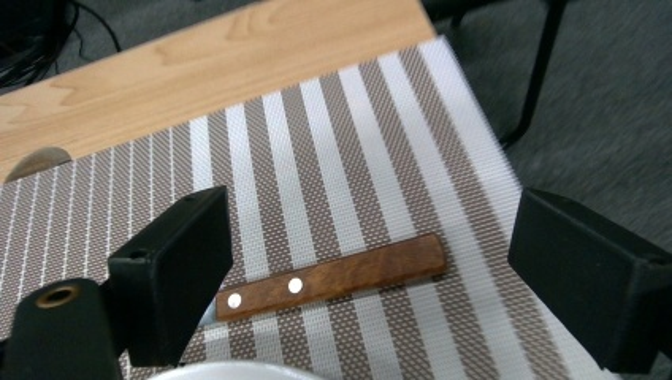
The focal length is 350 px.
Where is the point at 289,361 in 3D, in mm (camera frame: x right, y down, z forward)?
(-19, 71, 141)

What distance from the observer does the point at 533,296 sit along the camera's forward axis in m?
0.13

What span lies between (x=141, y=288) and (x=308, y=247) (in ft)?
0.32

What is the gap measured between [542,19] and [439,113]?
0.98m

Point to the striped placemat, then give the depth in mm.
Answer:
(333, 159), 172 mm

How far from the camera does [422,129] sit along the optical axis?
0.17m

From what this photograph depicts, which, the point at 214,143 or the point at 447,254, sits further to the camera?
the point at 214,143

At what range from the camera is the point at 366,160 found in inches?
6.63

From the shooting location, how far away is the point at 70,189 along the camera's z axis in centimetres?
19.7

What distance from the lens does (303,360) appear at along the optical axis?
0.14 metres

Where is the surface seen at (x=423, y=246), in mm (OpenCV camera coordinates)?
(36, 23, 138)

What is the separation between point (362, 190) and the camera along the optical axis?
0.534ft

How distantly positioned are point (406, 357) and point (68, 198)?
199mm

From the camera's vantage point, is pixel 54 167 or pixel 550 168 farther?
pixel 550 168

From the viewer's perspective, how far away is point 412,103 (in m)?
0.18

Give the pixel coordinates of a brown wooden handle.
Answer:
(333, 277)

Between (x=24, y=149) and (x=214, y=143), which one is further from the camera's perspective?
(x=24, y=149)

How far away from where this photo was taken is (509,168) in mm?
154

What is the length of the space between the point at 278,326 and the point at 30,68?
1.54m
